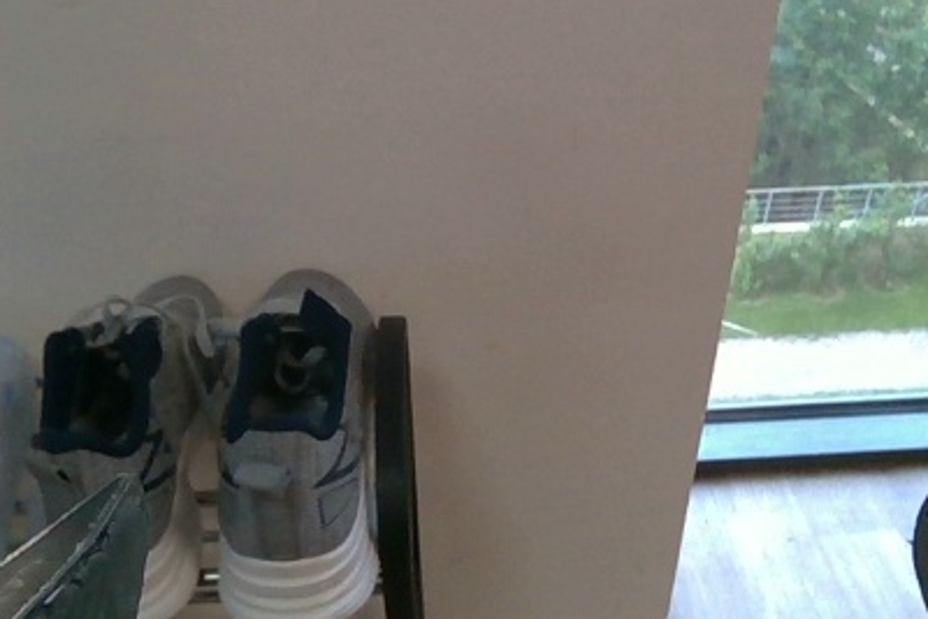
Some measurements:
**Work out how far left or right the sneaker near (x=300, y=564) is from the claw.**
left 3.6 in

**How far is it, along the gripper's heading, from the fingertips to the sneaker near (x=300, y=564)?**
10.8 in

